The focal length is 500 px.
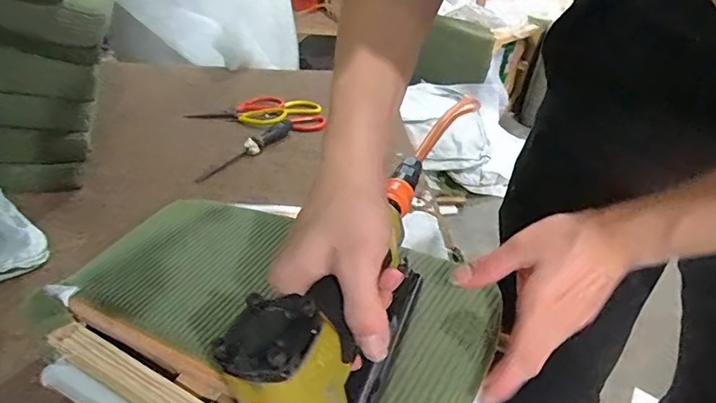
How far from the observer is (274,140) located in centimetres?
95.0

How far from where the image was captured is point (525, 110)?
6.112 feet

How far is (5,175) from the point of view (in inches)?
28.26

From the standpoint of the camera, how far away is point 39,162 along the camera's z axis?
2.394 ft

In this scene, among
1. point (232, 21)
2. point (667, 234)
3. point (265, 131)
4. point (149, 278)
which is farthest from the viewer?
point (232, 21)

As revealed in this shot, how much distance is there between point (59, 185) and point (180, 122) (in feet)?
0.768

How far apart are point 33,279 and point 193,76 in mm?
535

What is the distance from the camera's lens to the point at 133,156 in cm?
82.8

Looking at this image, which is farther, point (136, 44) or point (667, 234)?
point (136, 44)

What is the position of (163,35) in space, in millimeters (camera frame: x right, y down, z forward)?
(-415, -355, 1077)

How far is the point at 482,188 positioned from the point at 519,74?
2.192 ft

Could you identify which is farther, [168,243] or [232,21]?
[232,21]

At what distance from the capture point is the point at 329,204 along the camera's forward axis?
11.83 inches

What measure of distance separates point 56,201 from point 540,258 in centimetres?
69.1

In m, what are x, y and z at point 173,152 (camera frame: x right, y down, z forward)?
(-0.316, -0.085, 0.865)

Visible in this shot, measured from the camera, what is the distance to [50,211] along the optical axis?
2.323ft

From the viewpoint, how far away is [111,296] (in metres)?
0.450

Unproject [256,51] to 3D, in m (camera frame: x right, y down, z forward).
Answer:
(-0.262, -0.388, 1.303)

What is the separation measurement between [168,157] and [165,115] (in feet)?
0.324

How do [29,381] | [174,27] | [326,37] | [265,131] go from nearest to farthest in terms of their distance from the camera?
[29,381]
[265,131]
[174,27]
[326,37]

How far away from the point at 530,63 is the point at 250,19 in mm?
1080

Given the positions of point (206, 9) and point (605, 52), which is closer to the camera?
point (605, 52)

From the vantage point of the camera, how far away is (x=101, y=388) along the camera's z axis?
42.5 centimetres
